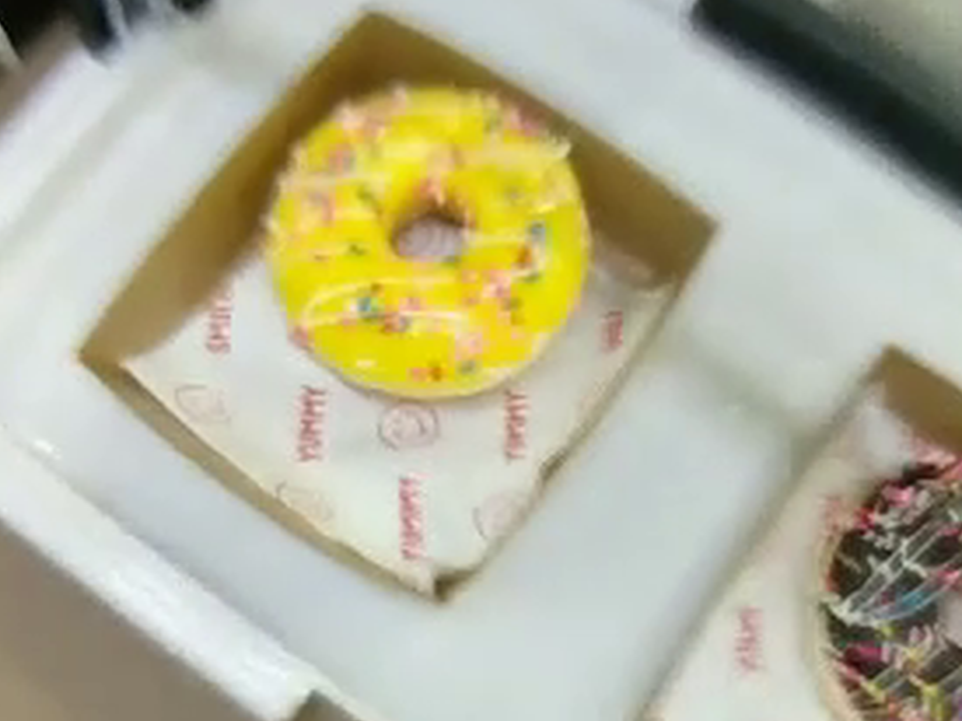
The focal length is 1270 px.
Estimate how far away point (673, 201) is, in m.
0.363
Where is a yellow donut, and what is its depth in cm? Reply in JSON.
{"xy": [400, 323], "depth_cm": 34.2}
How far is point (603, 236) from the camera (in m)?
0.377
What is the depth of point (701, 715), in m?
0.361
